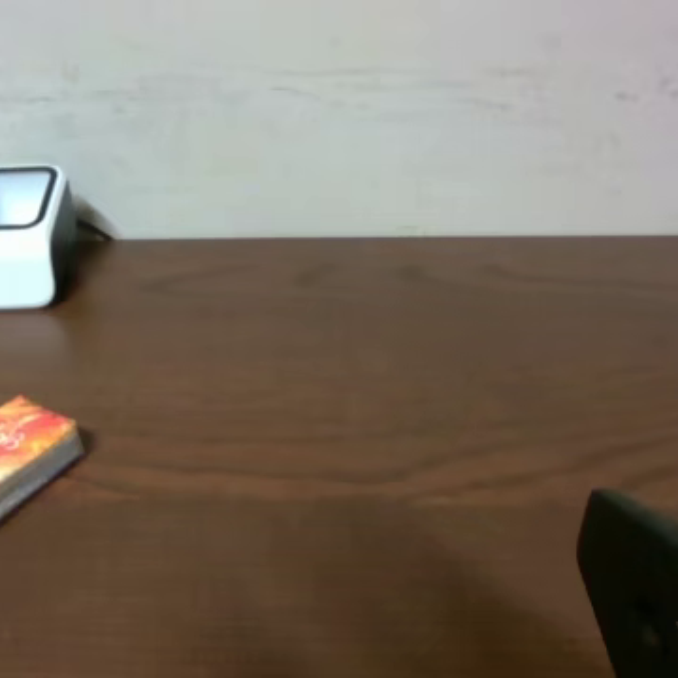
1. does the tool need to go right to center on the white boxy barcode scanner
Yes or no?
no
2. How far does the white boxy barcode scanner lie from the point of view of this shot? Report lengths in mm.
~477 mm
